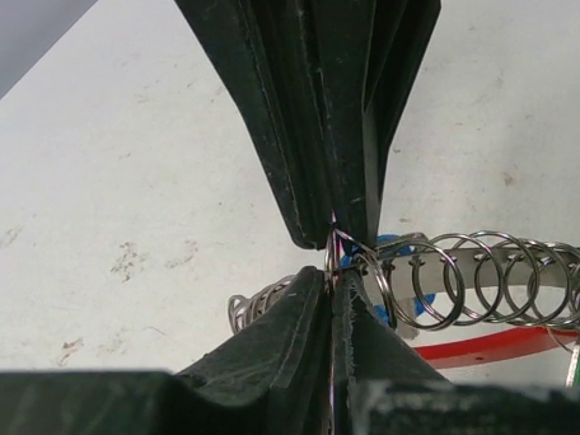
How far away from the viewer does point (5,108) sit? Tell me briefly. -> 0.667 m.
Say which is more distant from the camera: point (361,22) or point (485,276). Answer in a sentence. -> The farther one is point (485,276).
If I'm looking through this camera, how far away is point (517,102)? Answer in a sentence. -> The camera is 0.352 m from point (517,102).
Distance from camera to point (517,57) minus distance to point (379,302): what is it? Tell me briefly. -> by 0.242 m
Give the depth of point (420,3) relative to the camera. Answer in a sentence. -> The depth is 0.151 m.
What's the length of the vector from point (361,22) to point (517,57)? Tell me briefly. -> About 0.317 m apart.
